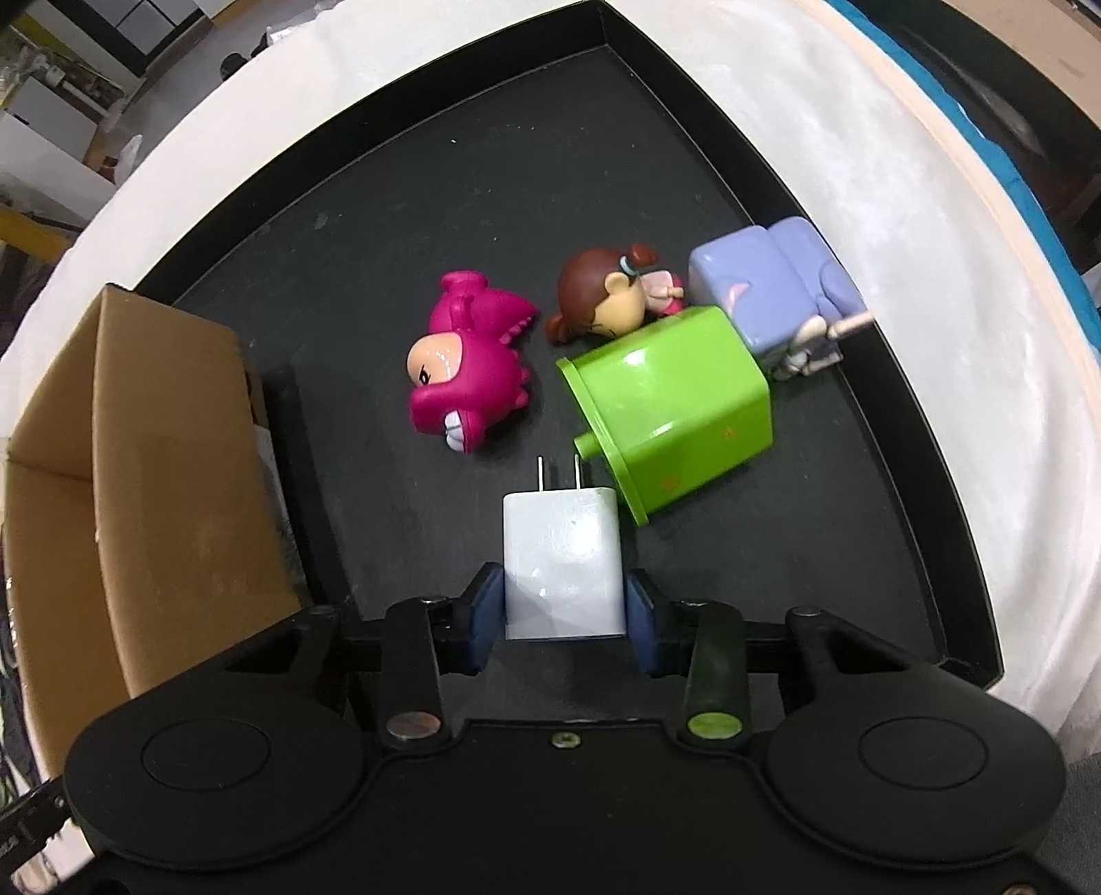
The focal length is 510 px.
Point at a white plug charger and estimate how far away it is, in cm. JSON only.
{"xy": [561, 558], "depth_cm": 13.4}
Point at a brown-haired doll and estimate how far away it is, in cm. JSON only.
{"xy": [606, 303], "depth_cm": 16.0}
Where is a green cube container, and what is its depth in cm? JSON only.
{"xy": [671, 407], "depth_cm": 13.2}
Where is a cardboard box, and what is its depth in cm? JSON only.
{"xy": [124, 469], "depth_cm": 10.7}
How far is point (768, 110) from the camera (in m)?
0.192
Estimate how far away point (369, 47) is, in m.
0.275
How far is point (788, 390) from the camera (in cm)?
17.2
